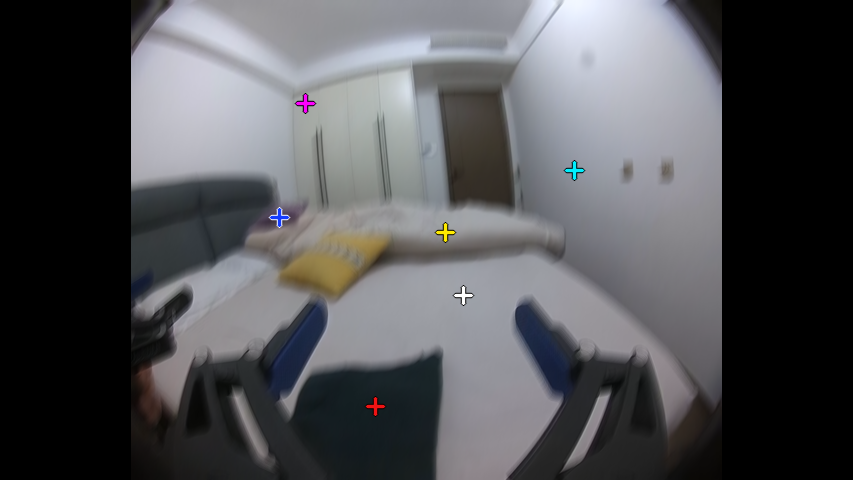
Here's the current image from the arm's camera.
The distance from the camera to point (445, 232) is 3.4 feet.
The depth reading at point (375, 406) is 0.9 feet.
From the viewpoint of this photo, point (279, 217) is 4.0 feet away.
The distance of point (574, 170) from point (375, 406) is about 6.2 feet.
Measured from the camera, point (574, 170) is 4.7 feet away.
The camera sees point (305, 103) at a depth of 7.0 feet.
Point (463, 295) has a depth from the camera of 2.3 feet.
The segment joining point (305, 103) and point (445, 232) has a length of 8.1 feet.
